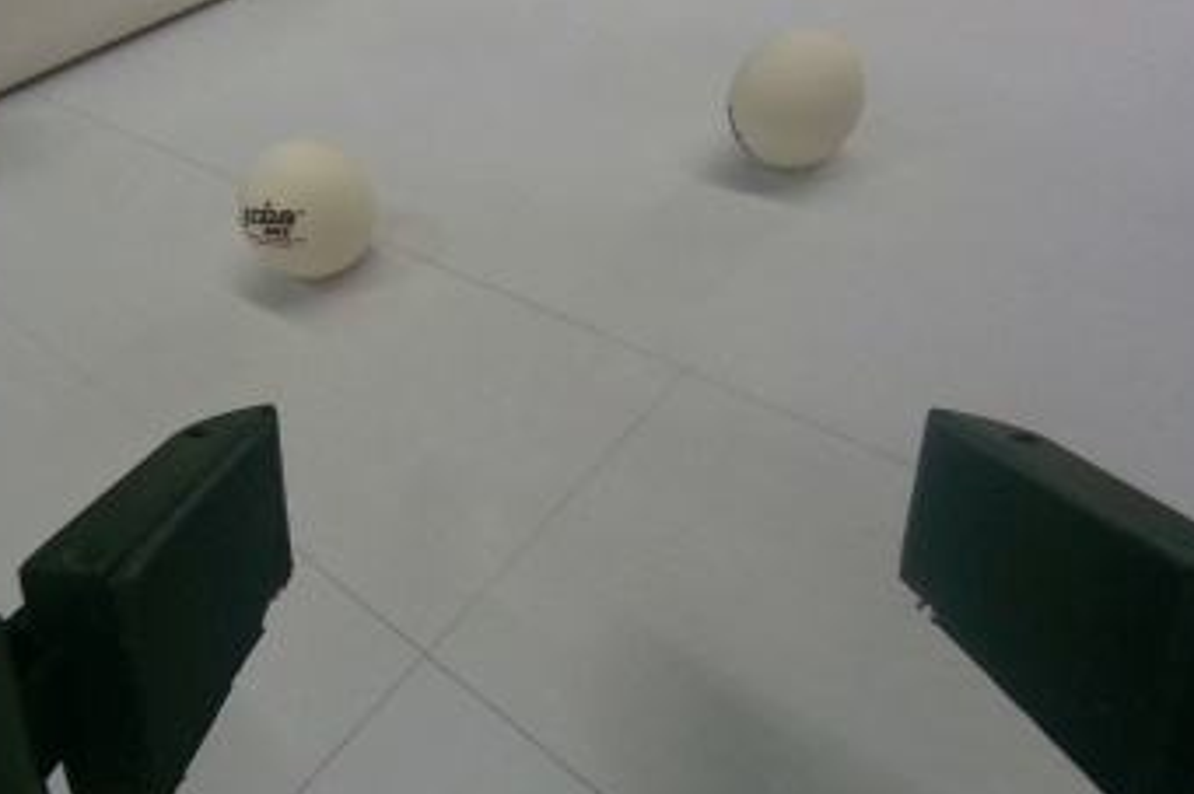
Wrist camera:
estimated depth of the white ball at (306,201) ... 8.2 inches
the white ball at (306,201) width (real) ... 1.4 inches
